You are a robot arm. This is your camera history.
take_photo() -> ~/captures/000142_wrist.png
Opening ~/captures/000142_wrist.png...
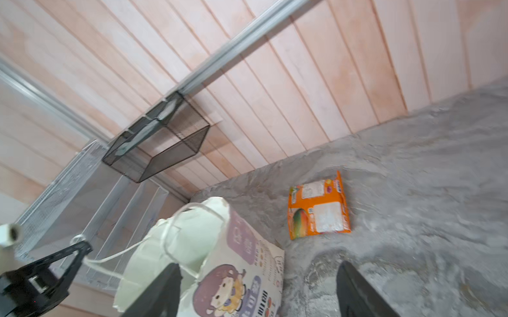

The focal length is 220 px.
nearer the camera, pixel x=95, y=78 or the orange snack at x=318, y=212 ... The orange snack at x=318, y=212
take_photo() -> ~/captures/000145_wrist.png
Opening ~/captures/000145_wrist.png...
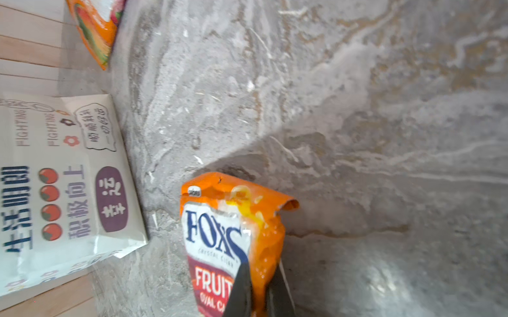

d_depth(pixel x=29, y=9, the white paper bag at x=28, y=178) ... 9.0 in
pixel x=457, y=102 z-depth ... 3.0 in
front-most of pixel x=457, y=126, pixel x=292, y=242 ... Pixel x=457, y=126
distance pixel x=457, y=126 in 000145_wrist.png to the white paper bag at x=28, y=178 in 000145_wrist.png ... 12.8 in
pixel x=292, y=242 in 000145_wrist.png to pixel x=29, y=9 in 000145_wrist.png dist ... 26.1 in
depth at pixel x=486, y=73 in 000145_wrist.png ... 2.8 in
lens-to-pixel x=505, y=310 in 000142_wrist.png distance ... 10.7 in
